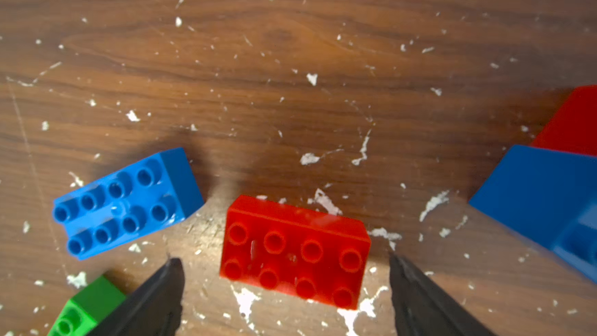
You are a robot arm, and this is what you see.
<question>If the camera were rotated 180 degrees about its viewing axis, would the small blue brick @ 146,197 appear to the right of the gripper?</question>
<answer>yes</answer>
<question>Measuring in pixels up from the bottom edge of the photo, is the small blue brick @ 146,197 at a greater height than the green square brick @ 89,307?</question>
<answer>yes</answer>
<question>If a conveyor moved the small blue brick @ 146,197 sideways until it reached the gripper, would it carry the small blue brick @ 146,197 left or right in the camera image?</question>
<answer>right</answer>
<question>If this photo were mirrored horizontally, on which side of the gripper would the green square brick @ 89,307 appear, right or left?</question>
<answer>right</answer>
